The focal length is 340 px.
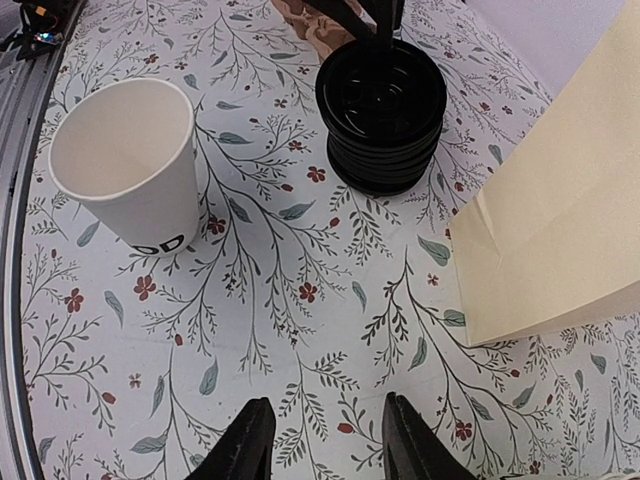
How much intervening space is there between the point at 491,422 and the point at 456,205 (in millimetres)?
195

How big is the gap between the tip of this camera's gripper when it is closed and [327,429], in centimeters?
13.9

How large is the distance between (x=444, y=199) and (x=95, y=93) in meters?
0.292

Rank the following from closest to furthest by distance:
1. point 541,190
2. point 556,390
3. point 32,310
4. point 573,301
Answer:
point 573,301
point 541,190
point 32,310
point 556,390

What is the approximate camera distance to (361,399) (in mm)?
219

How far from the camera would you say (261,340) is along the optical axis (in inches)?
8.95

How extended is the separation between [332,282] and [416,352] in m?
0.083

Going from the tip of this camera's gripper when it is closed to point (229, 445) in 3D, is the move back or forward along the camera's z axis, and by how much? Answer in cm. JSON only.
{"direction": "back", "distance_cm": 2.7}

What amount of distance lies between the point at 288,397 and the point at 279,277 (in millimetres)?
87

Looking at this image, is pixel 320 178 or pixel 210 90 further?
pixel 210 90

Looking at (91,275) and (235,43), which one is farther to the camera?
(235,43)

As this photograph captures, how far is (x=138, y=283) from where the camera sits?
22.9cm

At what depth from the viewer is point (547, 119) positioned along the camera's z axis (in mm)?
162

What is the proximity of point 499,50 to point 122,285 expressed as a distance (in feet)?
2.034

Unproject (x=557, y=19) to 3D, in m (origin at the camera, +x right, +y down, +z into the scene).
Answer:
(0.385, -0.357, 0.384)

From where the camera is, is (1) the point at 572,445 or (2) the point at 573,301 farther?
(1) the point at 572,445

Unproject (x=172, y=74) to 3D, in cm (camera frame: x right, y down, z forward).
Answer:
(-16.5, -18.1, 32.4)

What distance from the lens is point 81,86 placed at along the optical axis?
30.3cm

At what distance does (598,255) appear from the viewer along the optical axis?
12.9 cm

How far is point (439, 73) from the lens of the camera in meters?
0.210

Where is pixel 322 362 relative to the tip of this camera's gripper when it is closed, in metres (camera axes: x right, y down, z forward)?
(-0.001, 0.035, 0.134)

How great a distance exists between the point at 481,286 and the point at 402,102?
0.484 feet

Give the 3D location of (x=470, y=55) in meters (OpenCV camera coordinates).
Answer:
(0.225, -0.275, 0.431)

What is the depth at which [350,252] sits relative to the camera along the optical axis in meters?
0.265

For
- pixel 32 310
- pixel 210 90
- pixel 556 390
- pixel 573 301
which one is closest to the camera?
pixel 573 301

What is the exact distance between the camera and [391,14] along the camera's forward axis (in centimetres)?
17.5

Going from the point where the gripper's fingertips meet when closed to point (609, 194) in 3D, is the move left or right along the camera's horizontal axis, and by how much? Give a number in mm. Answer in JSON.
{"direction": "right", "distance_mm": 136}
